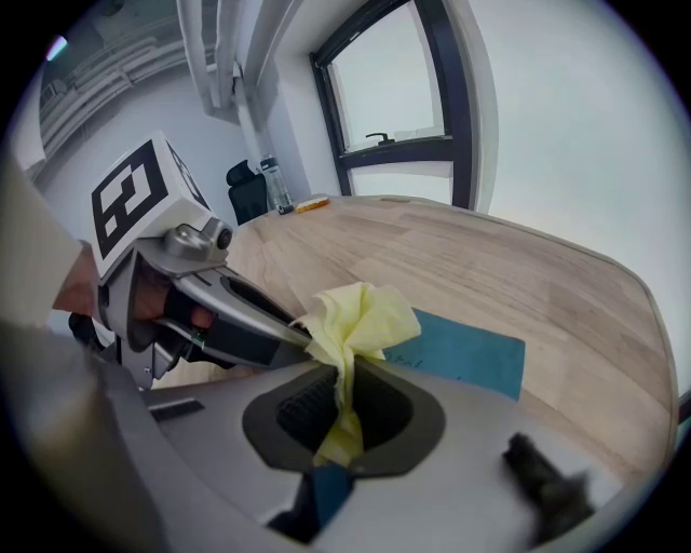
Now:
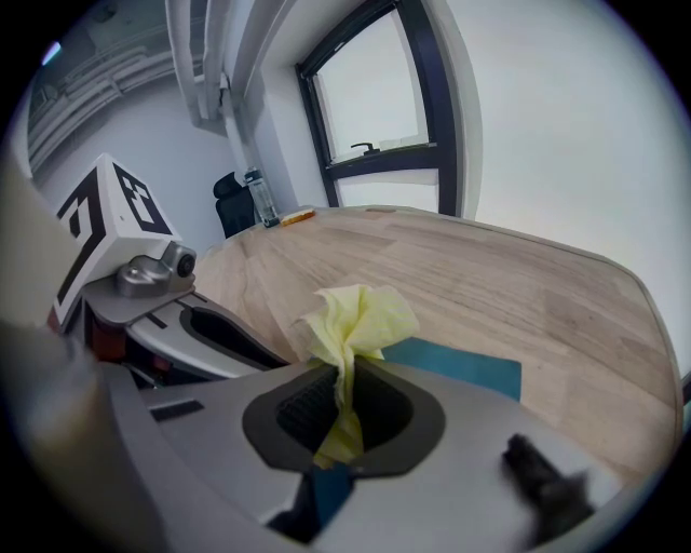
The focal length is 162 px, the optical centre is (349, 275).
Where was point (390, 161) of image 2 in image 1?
[404, 152]
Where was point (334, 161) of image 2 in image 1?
[348, 150]
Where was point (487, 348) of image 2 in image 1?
[493, 327]
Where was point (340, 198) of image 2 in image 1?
[353, 187]
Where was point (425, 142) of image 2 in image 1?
[441, 134]
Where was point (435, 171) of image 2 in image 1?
[450, 163]
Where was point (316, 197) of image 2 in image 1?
[330, 185]
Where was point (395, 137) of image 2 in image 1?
[410, 128]
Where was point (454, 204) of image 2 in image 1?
[467, 197]
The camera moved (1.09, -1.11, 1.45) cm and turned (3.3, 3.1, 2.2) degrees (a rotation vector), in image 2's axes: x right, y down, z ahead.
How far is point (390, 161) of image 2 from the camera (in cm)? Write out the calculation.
Same point in image 1: (404, 152)
Lens distortion: too large to triangulate
Estimated depth ≈ 70.8 cm
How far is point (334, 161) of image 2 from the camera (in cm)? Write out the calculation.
Same point in image 1: (348, 150)
Lens distortion: too large to triangulate
Estimated depth ≈ 103.7 cm
